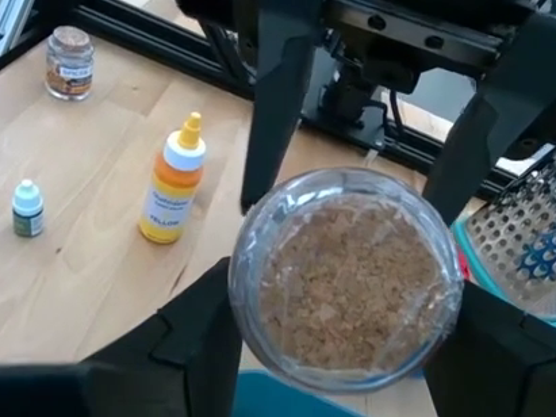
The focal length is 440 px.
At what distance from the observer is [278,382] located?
0.835 ft

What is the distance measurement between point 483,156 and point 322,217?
0.067 m

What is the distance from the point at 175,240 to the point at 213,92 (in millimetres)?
240

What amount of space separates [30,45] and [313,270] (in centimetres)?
52.6

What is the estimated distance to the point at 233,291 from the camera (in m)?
0.078

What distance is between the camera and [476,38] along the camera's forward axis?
0.457 ft

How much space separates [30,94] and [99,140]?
3.31 inches

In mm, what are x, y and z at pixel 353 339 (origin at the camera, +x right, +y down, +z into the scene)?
(13, 22, 73)

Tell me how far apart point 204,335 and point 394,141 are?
0.553m

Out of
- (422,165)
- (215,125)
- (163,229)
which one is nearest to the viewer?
(163,229)

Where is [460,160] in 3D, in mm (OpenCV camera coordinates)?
(49, -13, 117)

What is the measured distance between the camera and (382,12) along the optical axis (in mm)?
143

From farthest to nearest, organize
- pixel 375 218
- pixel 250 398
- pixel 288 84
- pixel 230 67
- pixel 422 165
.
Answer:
1. pixel 422 165
2. pixel 230 67
3. pixel 250 398
4. pixel 288 84
5. pixel 375 218

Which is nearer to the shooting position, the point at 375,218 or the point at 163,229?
the point at 375,218

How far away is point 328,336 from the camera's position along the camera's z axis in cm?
7.3

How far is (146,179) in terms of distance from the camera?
15.90 inches

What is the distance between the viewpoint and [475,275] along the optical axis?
481mm

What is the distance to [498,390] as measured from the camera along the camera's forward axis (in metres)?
0.066

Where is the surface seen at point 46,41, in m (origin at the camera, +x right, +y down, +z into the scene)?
(-0.260, -0.188, 0.496)

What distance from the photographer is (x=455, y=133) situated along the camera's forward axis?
122 mm

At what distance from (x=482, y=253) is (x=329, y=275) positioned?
0.465m

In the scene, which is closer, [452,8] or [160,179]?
[452,8]

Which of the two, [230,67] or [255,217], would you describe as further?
[230,67]
